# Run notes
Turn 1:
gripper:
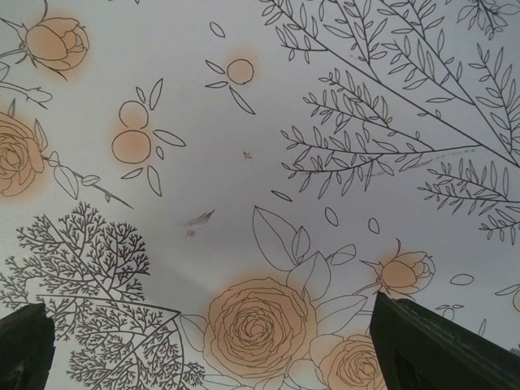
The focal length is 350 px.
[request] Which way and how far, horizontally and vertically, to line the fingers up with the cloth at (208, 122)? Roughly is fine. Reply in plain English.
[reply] I'd say 4 mm to the left and 45 mm up.
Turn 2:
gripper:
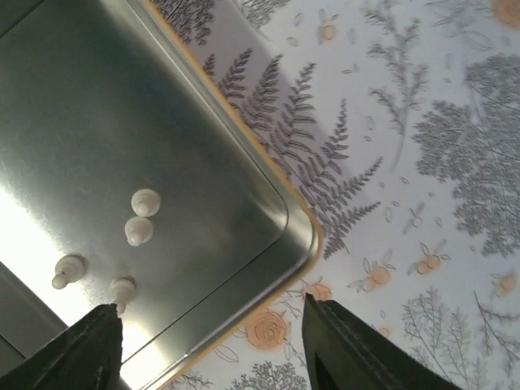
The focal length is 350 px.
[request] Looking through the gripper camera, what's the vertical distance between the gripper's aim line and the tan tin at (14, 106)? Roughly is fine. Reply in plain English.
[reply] Just 36 mm up.
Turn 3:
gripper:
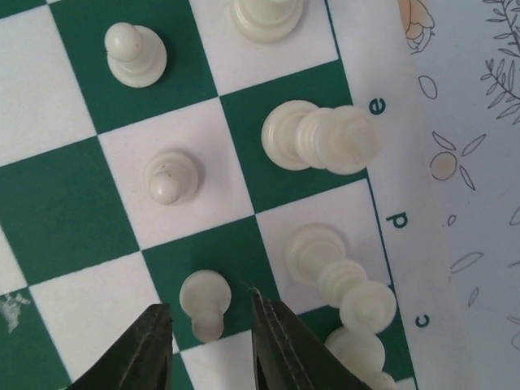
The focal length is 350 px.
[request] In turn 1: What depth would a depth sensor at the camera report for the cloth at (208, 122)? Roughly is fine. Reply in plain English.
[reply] I'd estimate 113 mm.
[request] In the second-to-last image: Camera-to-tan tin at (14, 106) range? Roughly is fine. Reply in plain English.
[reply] It's 185 mm away.
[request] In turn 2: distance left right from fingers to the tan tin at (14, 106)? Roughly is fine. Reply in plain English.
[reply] 111 mm to the left, approximately.
